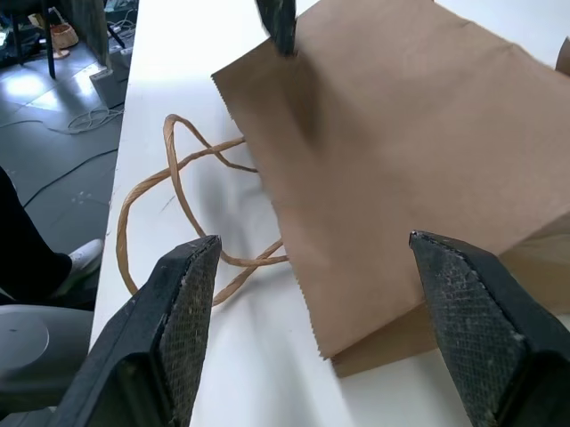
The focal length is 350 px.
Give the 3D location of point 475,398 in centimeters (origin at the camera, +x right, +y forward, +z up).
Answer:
(3.9, 6.9, -3.7)

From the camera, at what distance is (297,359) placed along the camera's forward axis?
0.164 m

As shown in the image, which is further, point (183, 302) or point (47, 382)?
point (47, 382)

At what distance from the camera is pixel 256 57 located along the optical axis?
0.733 ft

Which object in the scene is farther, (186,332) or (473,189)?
(473,189)

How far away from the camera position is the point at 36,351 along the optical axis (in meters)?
0.328

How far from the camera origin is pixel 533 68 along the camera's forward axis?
5.01 inches

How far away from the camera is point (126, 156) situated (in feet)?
0.986

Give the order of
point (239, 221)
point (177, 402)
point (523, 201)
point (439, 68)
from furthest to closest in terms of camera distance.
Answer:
point (239, 221) > point (439, 68) > point (523, 201) > point (177, 402)

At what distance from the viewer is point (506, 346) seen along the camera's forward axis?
61mm

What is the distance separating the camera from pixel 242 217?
0.232 meters

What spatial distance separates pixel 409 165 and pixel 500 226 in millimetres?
38

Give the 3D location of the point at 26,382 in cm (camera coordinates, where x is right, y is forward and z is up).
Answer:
(-23.2, 31.8, -15.4)

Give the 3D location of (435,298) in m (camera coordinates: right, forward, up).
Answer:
(0.039, 0.086, -0.021)

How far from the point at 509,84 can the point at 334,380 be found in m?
0.139

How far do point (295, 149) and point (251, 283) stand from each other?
77 mm

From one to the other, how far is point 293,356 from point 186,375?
10.3cm

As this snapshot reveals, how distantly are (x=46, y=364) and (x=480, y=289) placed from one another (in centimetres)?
39.3

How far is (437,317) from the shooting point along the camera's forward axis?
85mm

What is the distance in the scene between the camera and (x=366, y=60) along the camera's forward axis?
17.9cm

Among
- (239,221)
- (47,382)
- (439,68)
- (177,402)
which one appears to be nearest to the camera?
(177,402)

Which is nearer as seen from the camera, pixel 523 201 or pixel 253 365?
pixel 523 201
